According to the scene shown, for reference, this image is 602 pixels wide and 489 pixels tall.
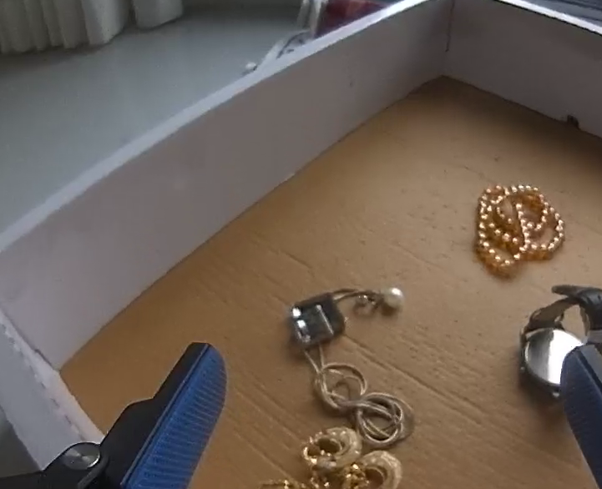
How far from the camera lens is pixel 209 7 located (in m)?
0.72

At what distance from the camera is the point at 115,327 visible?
0.31m

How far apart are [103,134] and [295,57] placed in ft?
0.86

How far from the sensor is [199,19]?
69.6cm

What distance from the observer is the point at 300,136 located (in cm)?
38.0

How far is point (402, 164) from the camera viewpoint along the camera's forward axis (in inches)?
15.71

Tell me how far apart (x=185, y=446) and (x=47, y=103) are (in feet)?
1.96

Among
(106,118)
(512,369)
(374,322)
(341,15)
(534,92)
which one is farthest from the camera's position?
(341,15)

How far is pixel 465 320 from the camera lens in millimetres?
293

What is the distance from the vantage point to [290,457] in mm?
245

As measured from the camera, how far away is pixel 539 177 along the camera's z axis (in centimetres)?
37.8

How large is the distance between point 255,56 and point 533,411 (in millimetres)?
501

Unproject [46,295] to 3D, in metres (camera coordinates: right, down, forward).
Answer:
(-0.143, 0.030, 0.263)

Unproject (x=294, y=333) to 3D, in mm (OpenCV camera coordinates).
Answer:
(-5, 51, 298)

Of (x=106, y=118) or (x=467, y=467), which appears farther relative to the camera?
(x=106, y=118)

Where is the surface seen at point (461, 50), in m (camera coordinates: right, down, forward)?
(0.155, -0.193, 0.468)

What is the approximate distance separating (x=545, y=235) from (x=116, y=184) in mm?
283

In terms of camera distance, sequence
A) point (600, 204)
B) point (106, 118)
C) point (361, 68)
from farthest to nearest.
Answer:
point (106, 118) > point (361, 68) > point (600, 204)

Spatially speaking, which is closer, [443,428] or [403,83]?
[443,428]

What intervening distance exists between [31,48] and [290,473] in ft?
2.46

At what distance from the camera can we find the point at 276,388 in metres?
0.27

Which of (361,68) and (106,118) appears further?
(106,118)

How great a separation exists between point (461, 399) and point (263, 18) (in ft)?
1.96
